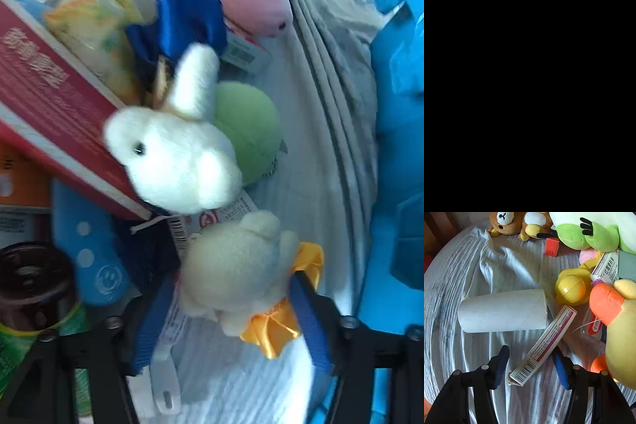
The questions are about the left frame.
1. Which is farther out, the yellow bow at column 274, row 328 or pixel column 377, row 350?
yellow bow at column 274, row 328
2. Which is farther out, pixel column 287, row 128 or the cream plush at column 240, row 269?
pixel column 287, row 128
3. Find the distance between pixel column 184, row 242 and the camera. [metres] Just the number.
0.112
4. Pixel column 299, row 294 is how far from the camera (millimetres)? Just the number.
97
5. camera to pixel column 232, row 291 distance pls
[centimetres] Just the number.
9.9
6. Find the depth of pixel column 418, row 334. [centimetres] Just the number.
5.4
